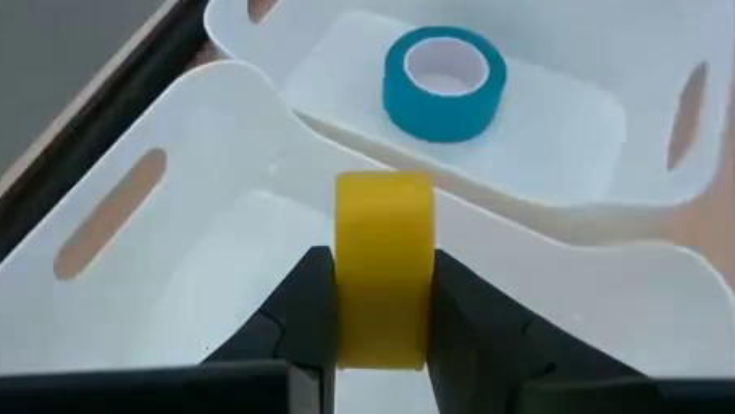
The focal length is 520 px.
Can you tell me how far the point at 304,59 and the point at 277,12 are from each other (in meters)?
0.04

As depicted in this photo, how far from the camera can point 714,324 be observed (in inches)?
6.00

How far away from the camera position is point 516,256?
0.19 m

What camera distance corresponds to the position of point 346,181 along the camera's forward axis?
0.318 ft

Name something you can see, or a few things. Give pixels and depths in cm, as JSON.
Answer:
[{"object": "small yellow rectangular block", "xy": [383, 269], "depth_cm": 9.2}]

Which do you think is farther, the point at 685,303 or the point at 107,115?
the point at 107,115

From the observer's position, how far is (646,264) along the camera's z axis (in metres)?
0.17

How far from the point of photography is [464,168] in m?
0.26

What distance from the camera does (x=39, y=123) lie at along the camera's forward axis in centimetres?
130.6

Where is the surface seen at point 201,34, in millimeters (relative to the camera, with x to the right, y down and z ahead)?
(-97, -100, 295)

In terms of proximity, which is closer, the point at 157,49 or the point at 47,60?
the point at 157,49

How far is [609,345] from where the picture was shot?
0.17 meters

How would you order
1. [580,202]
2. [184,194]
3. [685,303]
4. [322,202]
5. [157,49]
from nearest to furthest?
1. [685,303]
2. [580,202]
3. [184,194]
4. [322,202]
5. [157,49]

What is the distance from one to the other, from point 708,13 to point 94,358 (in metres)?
0.28

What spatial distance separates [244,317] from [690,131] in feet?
0.63

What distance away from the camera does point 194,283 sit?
224mm

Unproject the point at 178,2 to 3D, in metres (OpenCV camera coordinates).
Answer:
(-0.113, -0.122, 0.300)

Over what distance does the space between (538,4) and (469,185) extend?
12.9 cm
